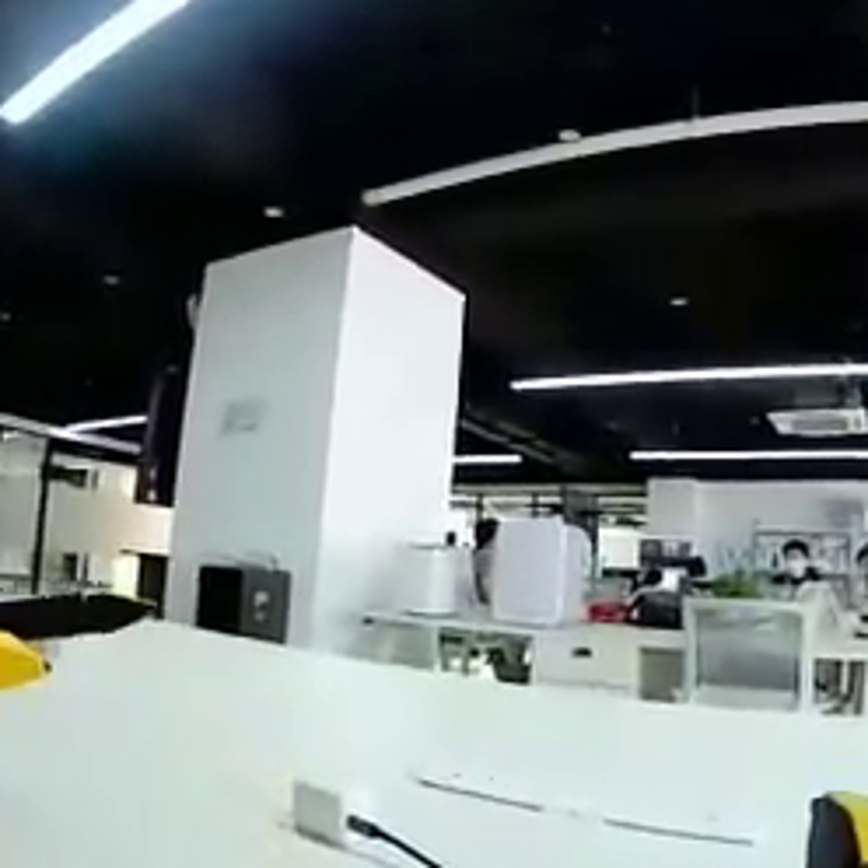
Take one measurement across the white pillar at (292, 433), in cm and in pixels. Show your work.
Actual size ≈ 140.1 cm
Edges: (187, 420), (451, 453)
Size in pixels = sqrt((451 - 187)^2 + (453 - 420)^2) = 266 px
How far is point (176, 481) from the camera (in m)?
3.873
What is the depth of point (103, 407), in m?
5.612
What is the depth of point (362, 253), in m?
3.469
